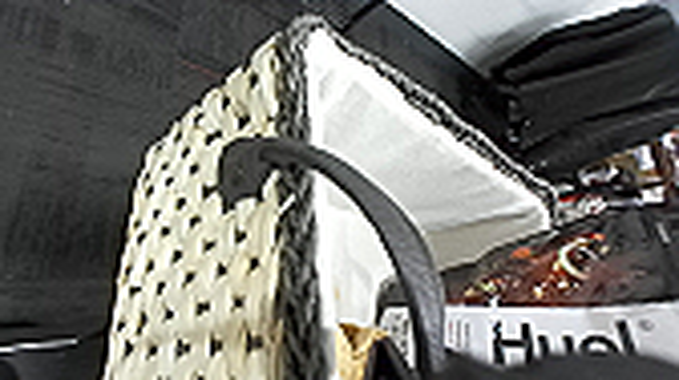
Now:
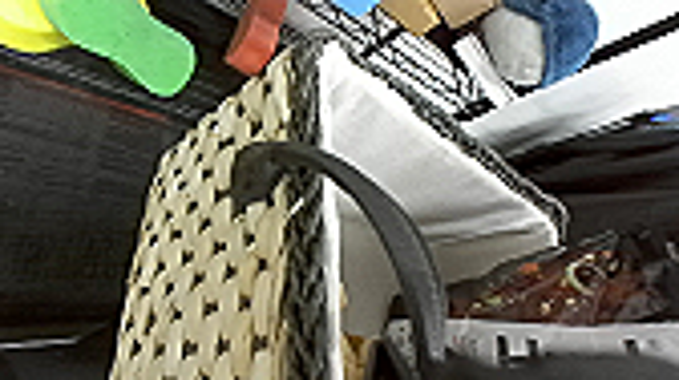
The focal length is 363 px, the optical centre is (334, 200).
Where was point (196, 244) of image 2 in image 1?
[185, 242]
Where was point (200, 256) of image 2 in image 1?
[190, 254]
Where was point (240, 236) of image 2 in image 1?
[231, 233]
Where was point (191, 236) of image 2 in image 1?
[181, 233]
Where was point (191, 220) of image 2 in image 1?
[180, 217]
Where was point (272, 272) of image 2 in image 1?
[264, 272]
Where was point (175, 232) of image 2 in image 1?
[164, 229]
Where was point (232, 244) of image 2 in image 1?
[223, 241]
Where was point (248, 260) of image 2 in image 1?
[240, 259]
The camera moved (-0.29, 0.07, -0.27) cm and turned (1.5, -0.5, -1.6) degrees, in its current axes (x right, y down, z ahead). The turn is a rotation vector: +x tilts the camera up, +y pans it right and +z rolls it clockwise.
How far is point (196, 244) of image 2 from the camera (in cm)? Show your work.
In image 1: (185, 242)
Lens distortion: small
Without the rotation = (185, 242) rotated by (-1.5, 0.5, 1.6) degrees = (187, 247)
Shift in x = 187 - 196 = -9 px, too small to triangulate
Depth by eye ~ 17.0 cm
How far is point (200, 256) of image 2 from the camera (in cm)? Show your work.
In image 1: (190, 254)
Lens distortion: small
Without the rotation = (190, 254) rotated by (-1.5, 0.5, 1.6) degrees = (191, 260)
Shift in x = 191 - 200 = -9 px, too small to triangulate
Depth by eye ~ 16.5 cm
